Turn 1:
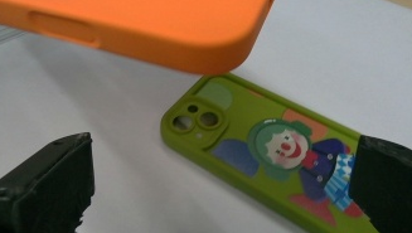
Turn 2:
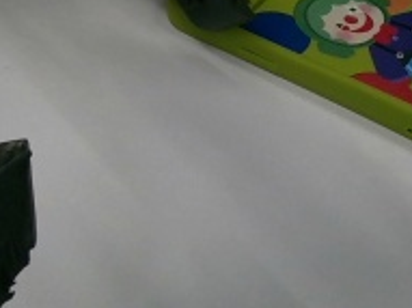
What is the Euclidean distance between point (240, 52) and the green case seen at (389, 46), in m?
0.061 m
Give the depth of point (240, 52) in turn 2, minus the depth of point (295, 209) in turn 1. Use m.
0.046 m
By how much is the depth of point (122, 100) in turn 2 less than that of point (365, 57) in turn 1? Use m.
0.063 m
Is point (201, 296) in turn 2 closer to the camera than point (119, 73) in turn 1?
yep
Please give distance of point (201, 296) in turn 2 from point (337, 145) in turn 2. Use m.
0.074 m
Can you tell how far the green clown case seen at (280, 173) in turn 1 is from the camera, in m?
0.163 m
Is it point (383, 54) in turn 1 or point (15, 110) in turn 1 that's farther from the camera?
point (383, 54) in turn 1
